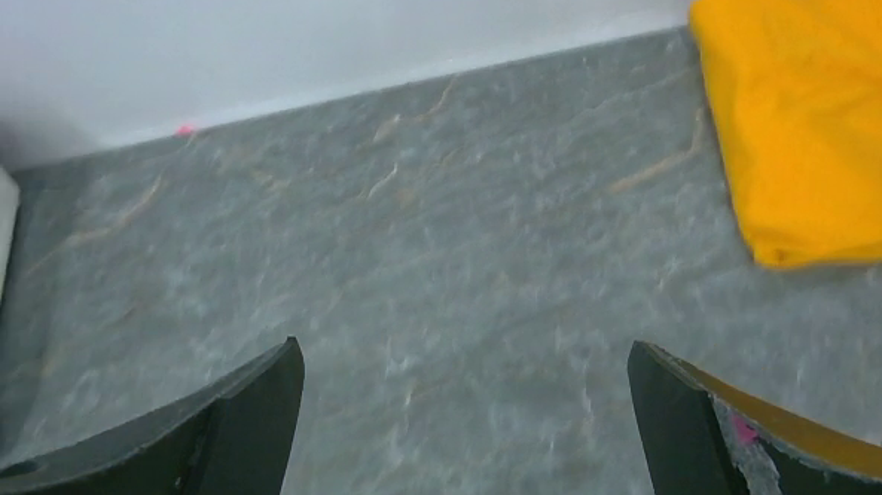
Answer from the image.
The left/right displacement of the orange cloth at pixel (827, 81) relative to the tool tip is 0.269 m to the right.
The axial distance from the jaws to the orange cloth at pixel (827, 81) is 0.307 m.
